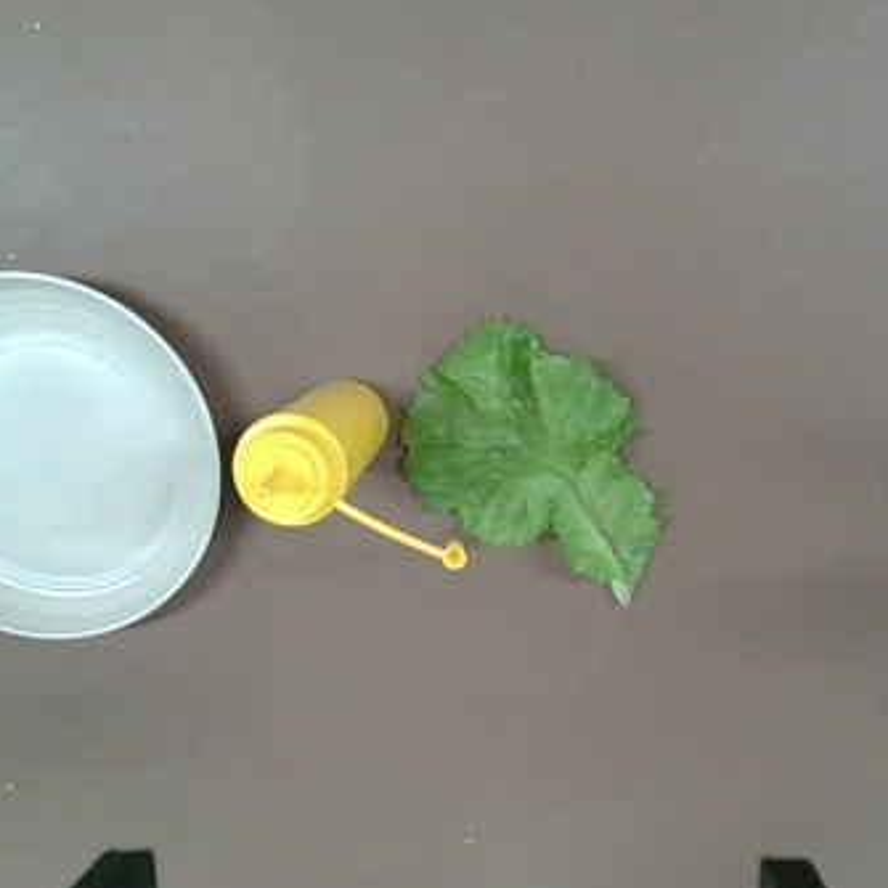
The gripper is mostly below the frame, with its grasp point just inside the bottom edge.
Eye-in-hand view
[request] Is the green lettuce leaf located at (512, 430) within a radius of 20 in around the gripper fingertips? Answer yes or no.
[reply] Yes.
[request] Where does the yellow squeeze bottle located at (306, 451) sit laterally compared with the fingertips, in inches? Roughly is fine.
[reply] Left by 3 in.
[request] If I'm looking through this camera, how far away is the yellow squeeze bottle located at (306, 451), in inches? Roughly is fine.
[reply] 16 in.
[request] How much should the hand move up or down, in its own frame, to line up with the yellow squeeze bottle located at (306, 451), in inches? Roughly is fine.
[reply] Up by 2 in.
